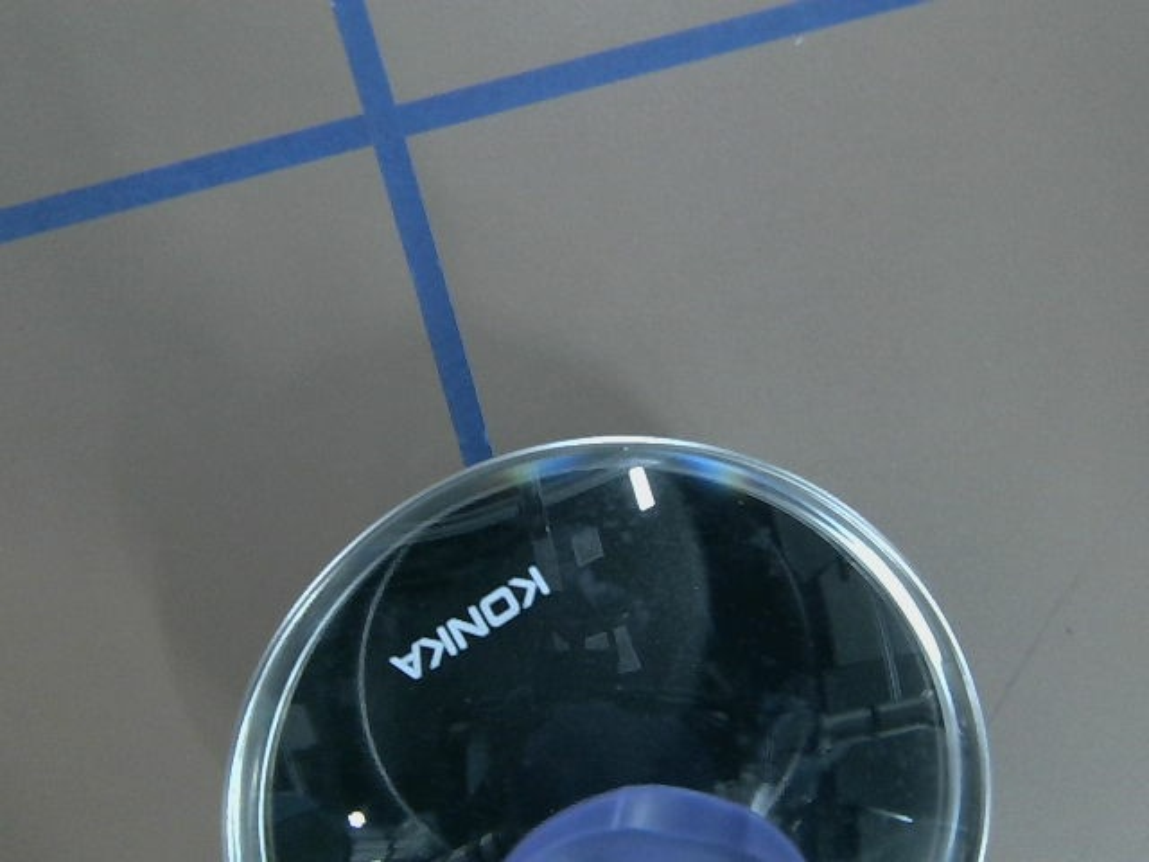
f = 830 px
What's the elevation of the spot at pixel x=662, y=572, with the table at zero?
4.7 centimetres
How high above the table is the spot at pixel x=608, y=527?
4.8 centimetres
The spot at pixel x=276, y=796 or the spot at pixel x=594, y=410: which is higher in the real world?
The spot at pixel x=276, y=796
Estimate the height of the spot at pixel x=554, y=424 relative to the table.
0.0 centimetres
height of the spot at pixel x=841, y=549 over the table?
5.1 centimetres
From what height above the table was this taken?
27.0 centimetres
